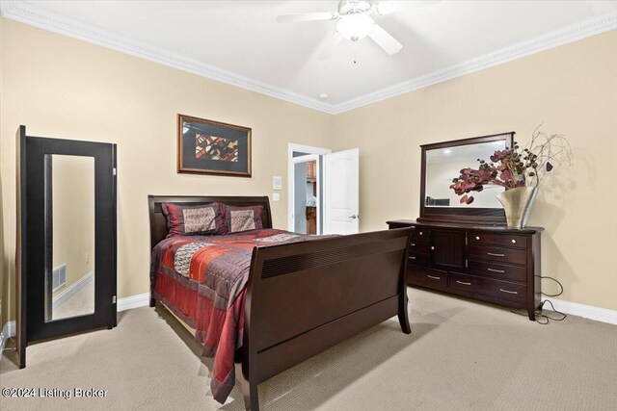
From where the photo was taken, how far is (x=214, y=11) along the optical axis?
2691 millimetres

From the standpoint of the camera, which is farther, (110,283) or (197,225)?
(197,225)

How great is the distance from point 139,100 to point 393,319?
11.5ft

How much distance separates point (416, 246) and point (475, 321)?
1082mm

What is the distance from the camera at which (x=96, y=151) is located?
8.61 ft

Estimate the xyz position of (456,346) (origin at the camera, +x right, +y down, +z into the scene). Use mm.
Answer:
(1166, 1109, 2381)

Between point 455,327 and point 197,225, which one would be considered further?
point 197,225

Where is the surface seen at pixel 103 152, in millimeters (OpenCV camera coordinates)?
(-1800, -466, 2654)

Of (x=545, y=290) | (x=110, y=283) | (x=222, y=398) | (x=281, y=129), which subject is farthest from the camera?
(x=281, y=129)

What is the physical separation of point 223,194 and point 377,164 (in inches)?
94.5

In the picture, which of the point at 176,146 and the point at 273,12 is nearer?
the point at 273,12

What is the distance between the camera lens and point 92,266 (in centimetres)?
263

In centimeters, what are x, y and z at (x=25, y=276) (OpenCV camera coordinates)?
(-196, 49, 209)

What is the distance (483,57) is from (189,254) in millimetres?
3833

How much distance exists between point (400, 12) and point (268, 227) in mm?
2906

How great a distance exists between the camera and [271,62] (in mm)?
3664

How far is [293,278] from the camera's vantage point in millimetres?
1722

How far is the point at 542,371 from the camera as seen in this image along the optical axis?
2014 millimetres

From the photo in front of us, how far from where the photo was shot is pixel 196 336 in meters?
2.06

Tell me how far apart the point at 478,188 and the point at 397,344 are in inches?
77.1

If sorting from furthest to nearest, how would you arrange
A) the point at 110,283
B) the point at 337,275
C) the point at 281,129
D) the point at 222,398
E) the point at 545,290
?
the point at 281,129 > the point at 545,290 > the point at 110,283 > the point at 337,275 > the point at 222,398

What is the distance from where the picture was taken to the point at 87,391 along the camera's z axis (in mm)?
1818

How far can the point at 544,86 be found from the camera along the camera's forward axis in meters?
3.19
